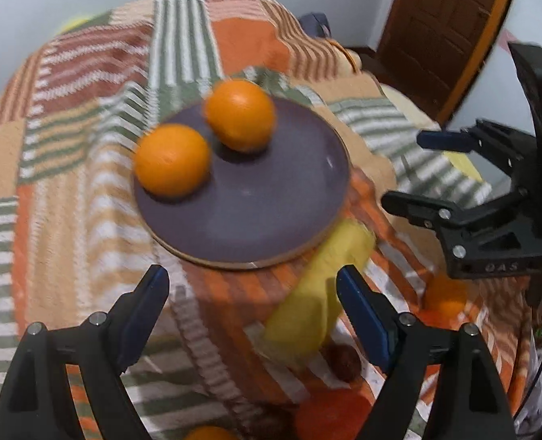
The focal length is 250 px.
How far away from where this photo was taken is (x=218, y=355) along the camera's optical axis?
0.452 ft

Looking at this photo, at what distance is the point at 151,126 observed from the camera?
0.241 m

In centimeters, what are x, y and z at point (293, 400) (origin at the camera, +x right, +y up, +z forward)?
(1.6, -11.4, 12.5)

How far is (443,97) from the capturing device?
4.465 ft

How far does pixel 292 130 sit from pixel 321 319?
0.591 feet

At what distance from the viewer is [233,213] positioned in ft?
0.640

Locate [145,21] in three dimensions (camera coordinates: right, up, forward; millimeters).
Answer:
(-215, 343, 284)

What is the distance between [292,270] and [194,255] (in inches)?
2.74

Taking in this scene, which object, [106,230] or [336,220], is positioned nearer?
[106,230]

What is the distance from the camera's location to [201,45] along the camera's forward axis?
30.2cm

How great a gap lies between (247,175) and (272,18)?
0.387 metres

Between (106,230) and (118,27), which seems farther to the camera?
(118,27)

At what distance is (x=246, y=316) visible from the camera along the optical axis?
15.7cm

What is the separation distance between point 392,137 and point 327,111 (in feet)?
0.274

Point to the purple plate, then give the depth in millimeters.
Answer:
(261, 216), 196 millimeters

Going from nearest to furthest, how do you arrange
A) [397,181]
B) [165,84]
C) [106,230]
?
[106,230] < [397,181] < [165,84]

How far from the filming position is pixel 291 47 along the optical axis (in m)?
0.329

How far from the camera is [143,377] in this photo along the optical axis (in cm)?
12.4
